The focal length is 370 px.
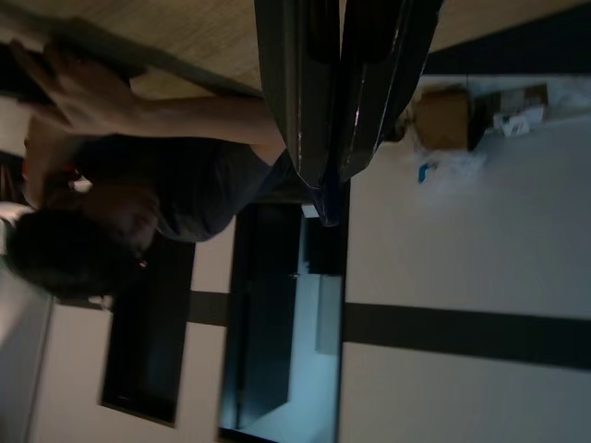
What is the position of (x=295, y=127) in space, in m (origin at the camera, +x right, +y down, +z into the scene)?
(-0.001, -0.020, 0.077)

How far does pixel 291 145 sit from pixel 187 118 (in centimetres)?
45.7

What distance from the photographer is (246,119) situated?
0.55 m

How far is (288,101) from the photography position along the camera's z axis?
0.240ft

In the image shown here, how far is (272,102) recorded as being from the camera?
0.260 feet

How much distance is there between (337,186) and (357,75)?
3.5cm

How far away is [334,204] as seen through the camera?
0.10 m

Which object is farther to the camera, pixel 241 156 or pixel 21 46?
pixel 241 156

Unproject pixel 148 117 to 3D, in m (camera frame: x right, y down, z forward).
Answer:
(-0.190, -0.135, 0.467)

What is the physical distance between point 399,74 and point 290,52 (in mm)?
21

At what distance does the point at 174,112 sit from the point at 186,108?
1.6 cm

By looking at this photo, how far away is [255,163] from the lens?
638 millimetres

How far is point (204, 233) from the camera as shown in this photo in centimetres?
73.2

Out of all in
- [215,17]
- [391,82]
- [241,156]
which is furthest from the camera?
[241,156]

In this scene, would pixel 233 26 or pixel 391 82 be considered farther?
pixel 233 26

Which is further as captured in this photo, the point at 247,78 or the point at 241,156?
the point at 241,156

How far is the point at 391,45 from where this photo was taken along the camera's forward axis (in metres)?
0.06

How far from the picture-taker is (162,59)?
0.46 meters

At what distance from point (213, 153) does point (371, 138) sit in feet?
2.00

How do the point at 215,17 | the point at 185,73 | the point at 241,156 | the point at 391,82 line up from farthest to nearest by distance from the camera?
the point at 241,156
the point at 185,73
the point at 215,17
the point at 391,82

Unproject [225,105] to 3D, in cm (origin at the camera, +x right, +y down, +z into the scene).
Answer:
(-10.4, -16.9, 52.8)

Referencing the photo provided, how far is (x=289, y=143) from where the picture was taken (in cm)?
8.3

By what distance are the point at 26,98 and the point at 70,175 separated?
0.927ft
